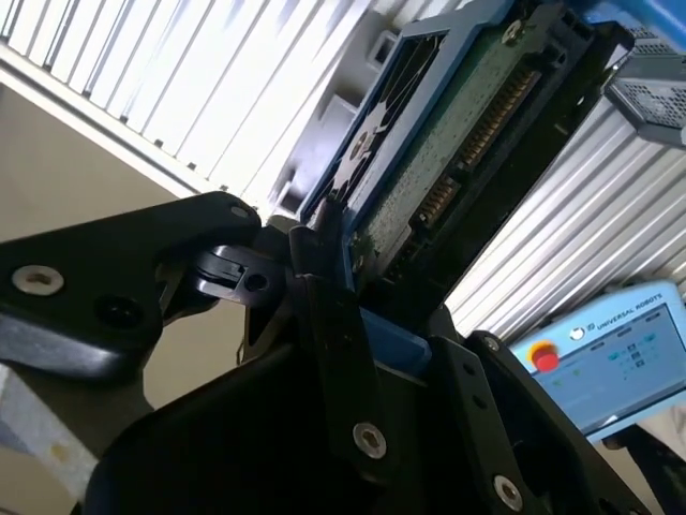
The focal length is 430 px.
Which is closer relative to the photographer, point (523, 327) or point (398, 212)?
point (398, 212)

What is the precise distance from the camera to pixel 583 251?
49.7 cm

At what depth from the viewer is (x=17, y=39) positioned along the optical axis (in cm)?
41.1

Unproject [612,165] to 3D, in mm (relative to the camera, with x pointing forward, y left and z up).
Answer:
(451, -291, 96)

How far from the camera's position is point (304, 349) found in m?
0.084

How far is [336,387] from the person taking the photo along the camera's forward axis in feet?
0.240

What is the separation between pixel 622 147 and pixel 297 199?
1.140 feet

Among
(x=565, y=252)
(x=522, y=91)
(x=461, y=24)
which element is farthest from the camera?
(x=565, y=252)

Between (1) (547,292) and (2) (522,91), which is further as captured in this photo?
(1) (547,292)

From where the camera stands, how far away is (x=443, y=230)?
4.32 inches

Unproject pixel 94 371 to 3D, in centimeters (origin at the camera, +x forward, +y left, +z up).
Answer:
(6.4, 3.8, -1.8)

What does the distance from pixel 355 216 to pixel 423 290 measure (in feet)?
0.121

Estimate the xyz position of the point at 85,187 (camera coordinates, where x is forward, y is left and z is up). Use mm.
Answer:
(1331, 809, 216)

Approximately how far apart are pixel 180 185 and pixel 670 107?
0.477m

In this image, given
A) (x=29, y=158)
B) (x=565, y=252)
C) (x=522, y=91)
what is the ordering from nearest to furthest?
1. (x=522, y=91)
2. (x=565, y=252)
3. (x=29, y=158)

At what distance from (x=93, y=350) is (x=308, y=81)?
40.7 centimetres

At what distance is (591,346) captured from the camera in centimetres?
52.6

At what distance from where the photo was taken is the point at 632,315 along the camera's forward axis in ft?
1.653

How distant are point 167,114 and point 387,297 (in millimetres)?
412

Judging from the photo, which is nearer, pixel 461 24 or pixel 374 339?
pixel 374 339

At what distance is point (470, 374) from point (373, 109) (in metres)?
0.123

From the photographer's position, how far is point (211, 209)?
0.107 m

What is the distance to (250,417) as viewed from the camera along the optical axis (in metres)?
0.070
